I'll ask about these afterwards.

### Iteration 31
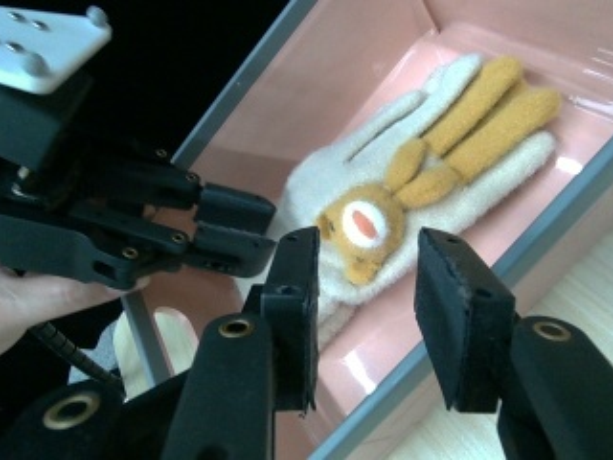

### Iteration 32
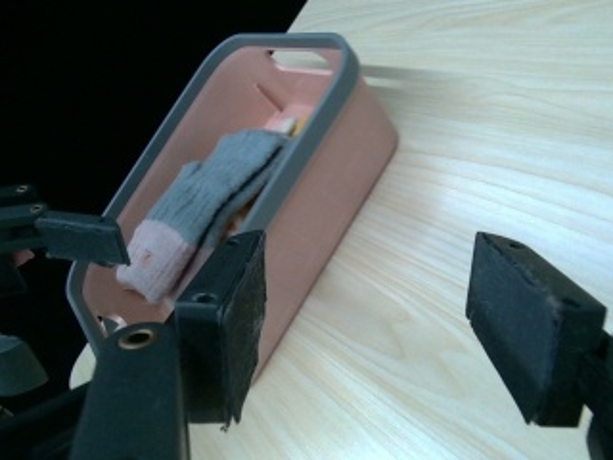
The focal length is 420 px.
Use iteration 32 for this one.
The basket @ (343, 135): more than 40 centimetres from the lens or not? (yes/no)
No.
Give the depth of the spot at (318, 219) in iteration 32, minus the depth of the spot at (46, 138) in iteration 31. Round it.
13 centimetres.
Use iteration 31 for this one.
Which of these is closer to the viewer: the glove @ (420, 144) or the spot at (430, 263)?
The spot at (430, 263).
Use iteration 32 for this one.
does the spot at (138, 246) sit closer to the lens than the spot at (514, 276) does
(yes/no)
No.
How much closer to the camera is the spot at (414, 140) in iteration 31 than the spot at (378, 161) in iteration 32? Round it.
10 centimetres.
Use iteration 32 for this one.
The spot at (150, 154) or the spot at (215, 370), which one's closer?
The spot at (215, 370).
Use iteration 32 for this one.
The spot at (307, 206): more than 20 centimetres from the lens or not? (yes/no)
Yes.
